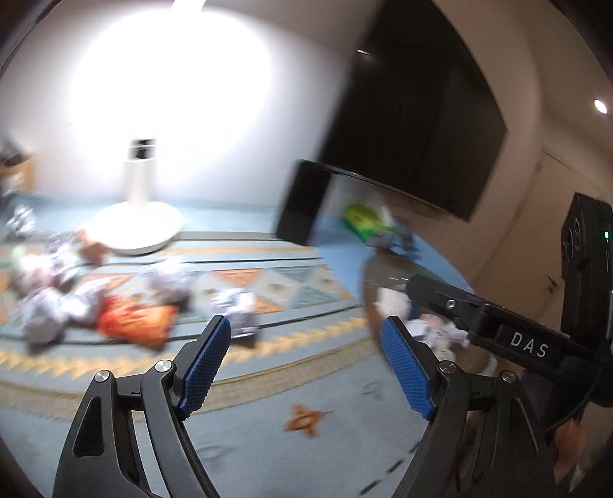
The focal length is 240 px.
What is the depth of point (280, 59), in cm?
33.4
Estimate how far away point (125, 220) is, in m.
0.304
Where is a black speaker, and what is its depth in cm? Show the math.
Position in the image: (307, 192)
Edge pixels: (291, 241), (316, 162)
Size in the image = √((316 - 291)² + (241 - 162)²) = 83 px
Real size ≈ 15.9 cm
Depth = focal length × real size / size in the image = 240 × 15.9 / 83 = 46.0 cm
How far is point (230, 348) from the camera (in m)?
0.231
